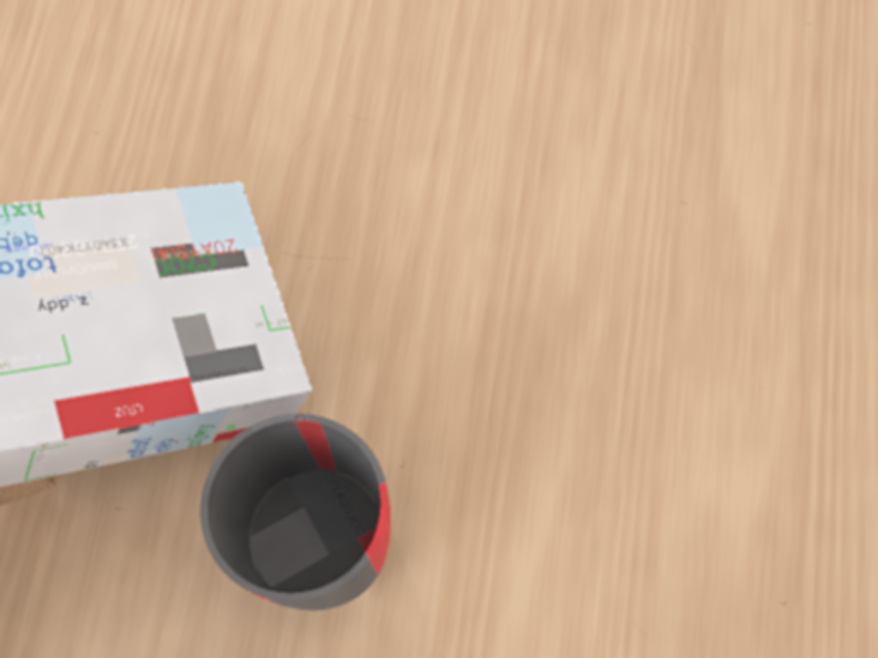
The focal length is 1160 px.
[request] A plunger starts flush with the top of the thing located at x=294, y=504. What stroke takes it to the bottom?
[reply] Roughly 0.068 m
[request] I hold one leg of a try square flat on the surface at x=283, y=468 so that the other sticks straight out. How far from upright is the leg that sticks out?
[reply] Roughly 85°
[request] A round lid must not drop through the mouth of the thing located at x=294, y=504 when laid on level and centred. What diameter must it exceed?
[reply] Roughly 0.063 m
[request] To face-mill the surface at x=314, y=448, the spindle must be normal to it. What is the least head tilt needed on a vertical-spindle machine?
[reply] Roughly 87°
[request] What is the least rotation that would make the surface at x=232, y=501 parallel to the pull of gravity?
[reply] Roughly 3°
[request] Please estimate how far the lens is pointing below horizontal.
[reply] Roughly 70°
